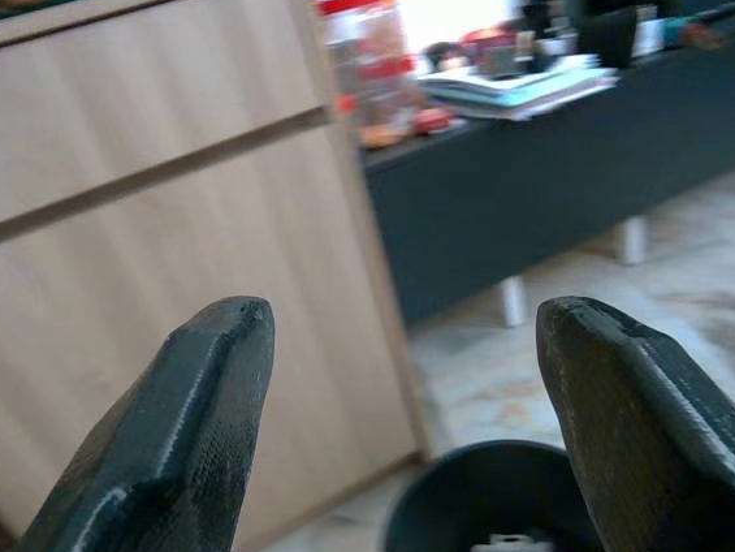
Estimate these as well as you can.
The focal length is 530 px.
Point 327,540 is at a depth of 92.7 centimetres.
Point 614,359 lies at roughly 7.3 centimetres from the camera.
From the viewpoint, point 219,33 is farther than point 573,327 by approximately 47.0 centimetres.
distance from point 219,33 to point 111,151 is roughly 16.9 centimetres
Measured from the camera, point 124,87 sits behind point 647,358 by 47.1 centimetres.
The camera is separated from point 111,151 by 56.0 centimetres.
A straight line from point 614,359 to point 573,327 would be 1.4 centimetres long.
